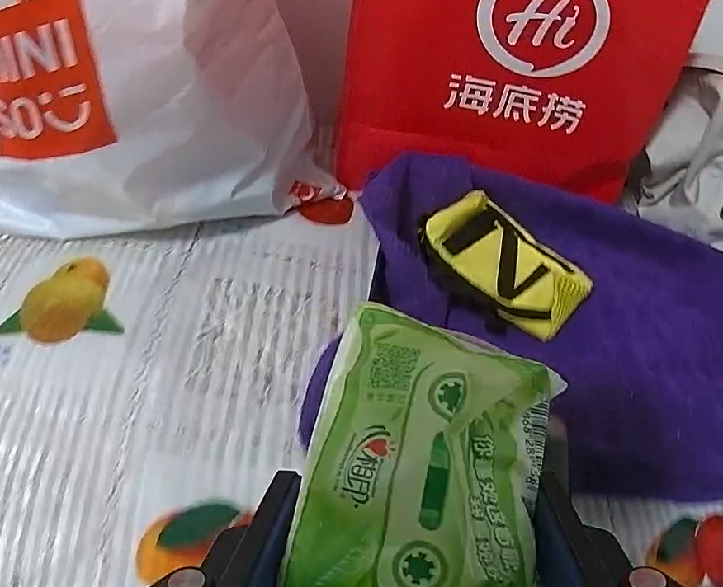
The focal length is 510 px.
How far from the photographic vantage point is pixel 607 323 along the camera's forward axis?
0.31m

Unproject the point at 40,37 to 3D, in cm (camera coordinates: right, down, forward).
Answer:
(-14.9, -12.2, 17.8)

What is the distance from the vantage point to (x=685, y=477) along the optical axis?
0.21m

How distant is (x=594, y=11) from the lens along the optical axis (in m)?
0.26

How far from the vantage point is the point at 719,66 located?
0.941ft

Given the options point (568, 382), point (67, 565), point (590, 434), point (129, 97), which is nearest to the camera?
point (67, 565)

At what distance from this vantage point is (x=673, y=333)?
0.31 m

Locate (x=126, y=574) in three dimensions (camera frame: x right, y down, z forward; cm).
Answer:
(-10.5, 11.6, 17.8)

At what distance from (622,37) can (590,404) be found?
23.7cm

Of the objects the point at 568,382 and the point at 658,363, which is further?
the point at 658,363

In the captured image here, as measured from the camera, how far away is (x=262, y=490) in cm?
21.4

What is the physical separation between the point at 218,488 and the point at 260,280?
0.13 metres

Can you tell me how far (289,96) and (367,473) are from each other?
10.42 inches

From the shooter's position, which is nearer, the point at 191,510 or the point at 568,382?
the point at 191,510

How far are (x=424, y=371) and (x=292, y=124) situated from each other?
25.1 cm

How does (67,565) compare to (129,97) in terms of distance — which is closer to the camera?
(67,565)

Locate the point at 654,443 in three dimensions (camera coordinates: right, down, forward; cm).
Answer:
(16.8, 8.3, 24.7)

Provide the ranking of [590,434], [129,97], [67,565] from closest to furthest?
[67,565] → [129,97] → [590,434]

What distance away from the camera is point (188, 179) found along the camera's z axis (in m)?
0.27

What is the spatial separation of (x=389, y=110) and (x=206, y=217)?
0.14 m

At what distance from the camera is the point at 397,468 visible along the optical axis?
0.09 m

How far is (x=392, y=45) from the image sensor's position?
29.0cm

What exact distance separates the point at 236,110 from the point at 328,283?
0.12 m
